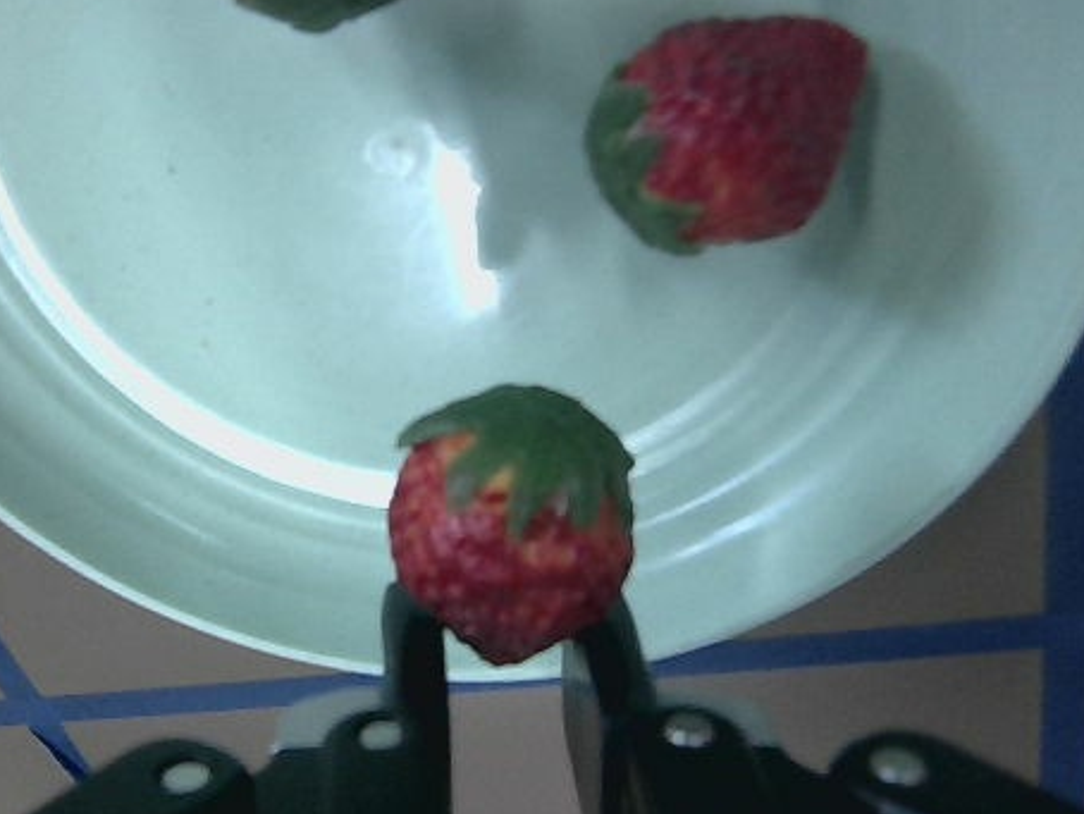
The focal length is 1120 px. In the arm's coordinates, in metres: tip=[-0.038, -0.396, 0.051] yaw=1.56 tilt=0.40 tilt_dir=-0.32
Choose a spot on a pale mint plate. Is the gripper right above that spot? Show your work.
Pale mint plate: pixel (151, 249)
Where the gripper would land: (533, 423)
Gap right in the image ≈ -0.065 m
Gap up in the image ≈ 0.034 m
Image right, in the arm's axes = (cos(yaw), sin(yaw)) = (cos(1.56), sin(1.56)) = (0.011, 1.000)
Image up, in the arm's axes = (-sin(yaw), cos(yaw)) = (-1.000, 0.011)
Move = gap right * image right + gap up * image up = -0.065 * (0.011, 1.000) + 0.034 * (-1.000, 0.011) = (-0.035, -0.065) m
New position = tip + move = (-0.038, -0.396) + (-0.035, -0.065) = (-0.073, -0.461) m
Length of the move = sqrt((-0.035)^2 + (-0.065)^2) = 0.074 m
Lined up (within 0.02 m)? 0.074 >= 0.02, so no
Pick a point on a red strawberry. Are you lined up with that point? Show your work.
Red strawberry: pixel (719, 130)
Where the gripper would land: (533, 423)
Gap right in the image ≈ 0.022 m
Gap up in the image ≈ 0.068 m
Image right, in the arm's axes = (cos(yaw), sin(yaw)) = (cos(1.56), sin(1.56)) = (0.011, 1.000)
Image up, in the arm's axes = (-sin(yaw), cos(yaw)) = (-1.000, 0.011)
Move = gap right * image right + gap up * image up = 0.022 * (0.011, 1.000) + 0.068 * (-1.000, 0.011) = (-0.068, 0.023) m
New position = tip + move = (-0.038, -0.396) + (-0.068, 0.023) = (-0.106, -0.373) m
Length of the move = sqrt((-0.068)^2 + 0.023^2) = 0.072 m
Lined up (within 0.02 m)? 0.072 >= 0.02, so no
